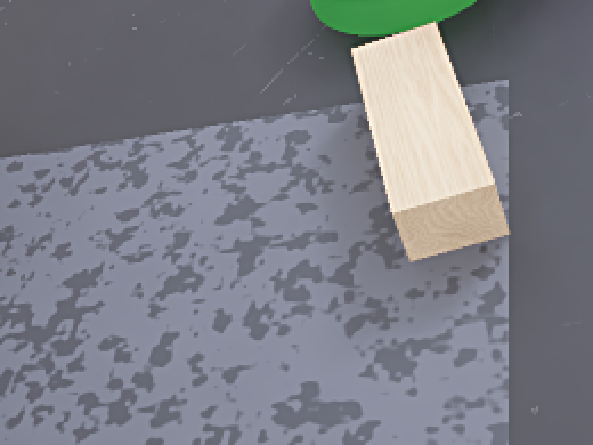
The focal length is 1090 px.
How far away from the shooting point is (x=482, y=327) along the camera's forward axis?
41.1 cm

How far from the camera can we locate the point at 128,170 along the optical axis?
54.4cm

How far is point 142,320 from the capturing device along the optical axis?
466mm

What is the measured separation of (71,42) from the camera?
654 millimetres

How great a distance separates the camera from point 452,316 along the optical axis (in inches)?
16.49
